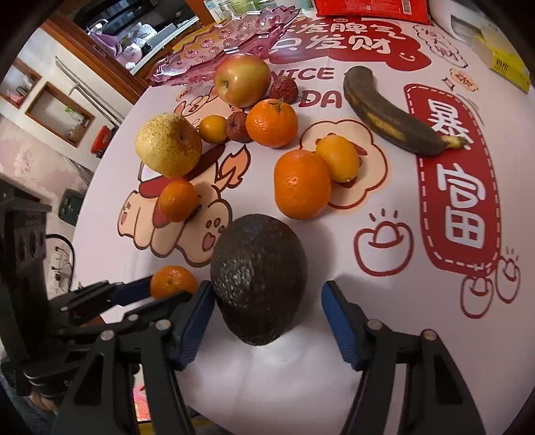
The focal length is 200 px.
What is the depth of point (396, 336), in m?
0.068
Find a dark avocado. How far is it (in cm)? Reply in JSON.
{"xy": [259, 259], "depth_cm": 10.1}
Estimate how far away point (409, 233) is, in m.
0.120
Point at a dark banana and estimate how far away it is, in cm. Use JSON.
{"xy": [389, 121], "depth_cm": 12.1}
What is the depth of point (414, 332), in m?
0.100
